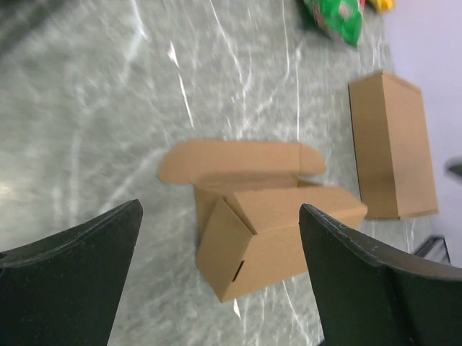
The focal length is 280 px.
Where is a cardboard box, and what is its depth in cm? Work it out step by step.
Location: (392, 147)
Endpoints: (381, 72), (401, 217)
Apparent size = √((401 − 381)² + (217 − 72)²) = 146 px
Physical size ≈ 25.2 cm
Distance = focal length × physical size / apparent size = 280 × 25.2 / 146 = 48.3 cm
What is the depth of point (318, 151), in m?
0.457
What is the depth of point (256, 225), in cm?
23.7
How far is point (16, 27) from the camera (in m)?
0.235
